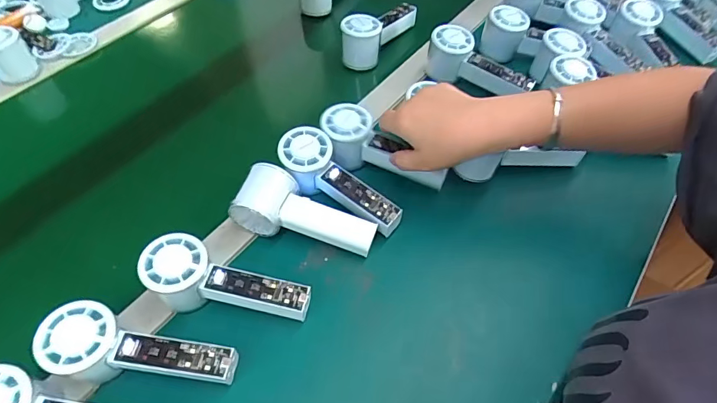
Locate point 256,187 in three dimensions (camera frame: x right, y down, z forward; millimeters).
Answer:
(-103, -14, 446)

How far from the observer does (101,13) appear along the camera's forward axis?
0.738 metres

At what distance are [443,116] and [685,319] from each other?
25.0 centimetres

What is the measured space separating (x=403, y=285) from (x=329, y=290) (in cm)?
8.0

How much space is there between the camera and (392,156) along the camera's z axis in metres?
0.478

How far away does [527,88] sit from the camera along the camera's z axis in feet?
1.903

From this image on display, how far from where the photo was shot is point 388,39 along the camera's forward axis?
675mm

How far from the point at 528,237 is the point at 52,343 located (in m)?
0.480

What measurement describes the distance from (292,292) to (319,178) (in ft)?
0.424

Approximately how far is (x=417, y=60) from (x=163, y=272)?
467 millimetres

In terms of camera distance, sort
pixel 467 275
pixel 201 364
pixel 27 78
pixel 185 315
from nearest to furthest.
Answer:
pixel 201 364 → pixel 185 315 → pixel 467 275 → pixel 27 78

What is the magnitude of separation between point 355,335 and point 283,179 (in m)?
0.176

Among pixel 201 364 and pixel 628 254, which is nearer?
pixel 201 364

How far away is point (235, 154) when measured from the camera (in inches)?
33.12

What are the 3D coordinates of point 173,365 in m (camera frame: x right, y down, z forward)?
(-0.152, 0.135, 0.362)

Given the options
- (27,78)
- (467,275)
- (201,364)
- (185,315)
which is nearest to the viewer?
(201,364)

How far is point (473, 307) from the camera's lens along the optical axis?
1.495 feet

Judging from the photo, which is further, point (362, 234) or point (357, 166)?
point (357, 166)

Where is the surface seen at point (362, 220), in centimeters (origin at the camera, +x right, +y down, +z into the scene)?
(0.5, 2.0, 45.4)

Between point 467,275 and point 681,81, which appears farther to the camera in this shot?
point 467,275

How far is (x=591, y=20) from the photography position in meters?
0.636

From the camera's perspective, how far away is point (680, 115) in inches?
14.97

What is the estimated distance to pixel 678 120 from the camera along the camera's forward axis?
1.253 feet
